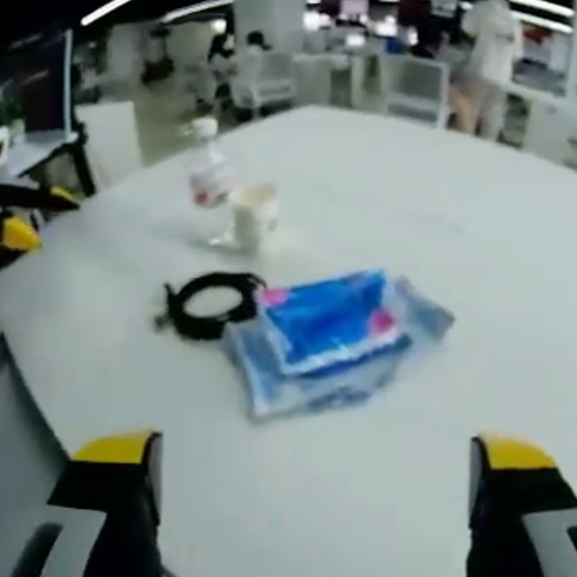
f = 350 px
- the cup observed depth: 452 mm
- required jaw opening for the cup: 56 mm
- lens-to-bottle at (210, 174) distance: 425 mm
